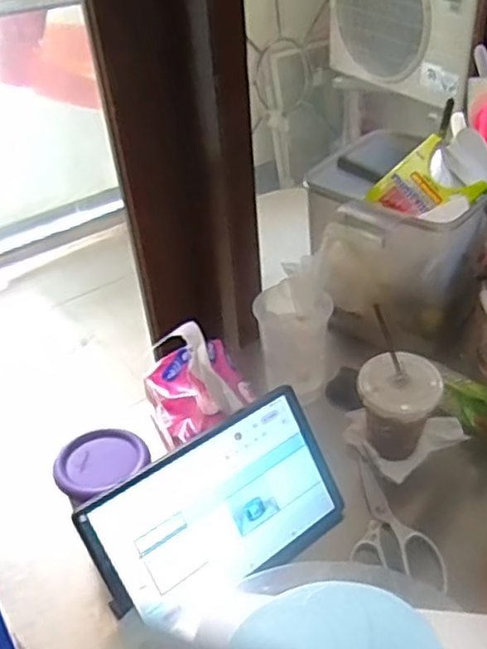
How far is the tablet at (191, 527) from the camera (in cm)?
63.0
